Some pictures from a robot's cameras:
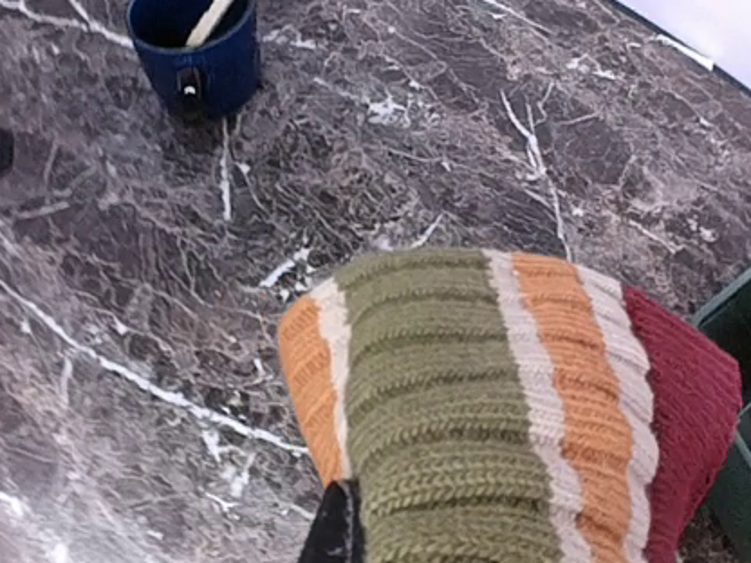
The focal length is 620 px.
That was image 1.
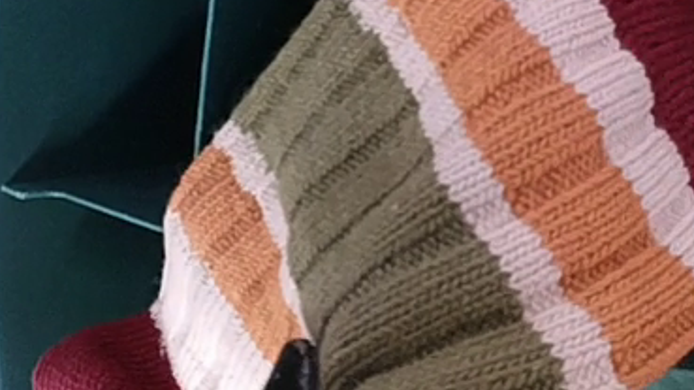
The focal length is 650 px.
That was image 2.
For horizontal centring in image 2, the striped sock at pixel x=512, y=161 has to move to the left.
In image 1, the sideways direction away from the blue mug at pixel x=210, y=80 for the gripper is right.
